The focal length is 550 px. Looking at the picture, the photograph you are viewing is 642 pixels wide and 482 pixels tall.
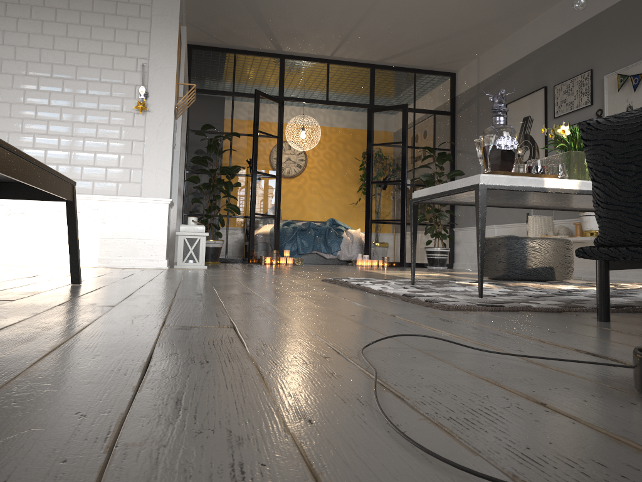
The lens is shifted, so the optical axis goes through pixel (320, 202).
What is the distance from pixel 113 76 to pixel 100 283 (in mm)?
2667

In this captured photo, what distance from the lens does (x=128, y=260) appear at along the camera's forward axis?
4631mm

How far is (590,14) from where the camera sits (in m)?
5.62

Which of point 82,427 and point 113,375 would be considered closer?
point 82,427

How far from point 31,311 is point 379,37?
6.50 metres

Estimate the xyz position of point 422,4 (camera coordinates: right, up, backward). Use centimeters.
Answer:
(114, 224, -627)

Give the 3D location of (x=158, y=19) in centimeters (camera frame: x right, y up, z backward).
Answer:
(-142, 160, -484)

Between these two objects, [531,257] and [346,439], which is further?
[531,257]

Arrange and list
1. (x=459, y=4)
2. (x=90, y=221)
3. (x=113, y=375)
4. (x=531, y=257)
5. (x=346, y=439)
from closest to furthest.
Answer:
(x=346, y=439), (x=113, y=375), (x=531, y=257), (x=90, y=221), (x=459, y=4)

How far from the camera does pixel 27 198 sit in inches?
95.2

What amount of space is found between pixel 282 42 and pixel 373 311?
6.37m

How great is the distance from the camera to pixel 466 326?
1390 mm

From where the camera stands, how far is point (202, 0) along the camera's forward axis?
6.32 meters

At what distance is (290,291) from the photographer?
245cm

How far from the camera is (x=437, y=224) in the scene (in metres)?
8.30

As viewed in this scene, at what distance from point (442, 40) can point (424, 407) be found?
7220mm

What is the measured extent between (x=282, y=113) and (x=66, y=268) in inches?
168

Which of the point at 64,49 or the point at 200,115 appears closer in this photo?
the point at 64,49

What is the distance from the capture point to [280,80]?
7.93 m

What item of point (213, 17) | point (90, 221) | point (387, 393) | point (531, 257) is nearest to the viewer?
point (387, 393)

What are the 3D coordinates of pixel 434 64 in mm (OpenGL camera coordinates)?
(1675, 2051, -8209)

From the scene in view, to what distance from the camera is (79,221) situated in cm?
459

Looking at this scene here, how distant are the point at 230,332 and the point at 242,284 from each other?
1.74m
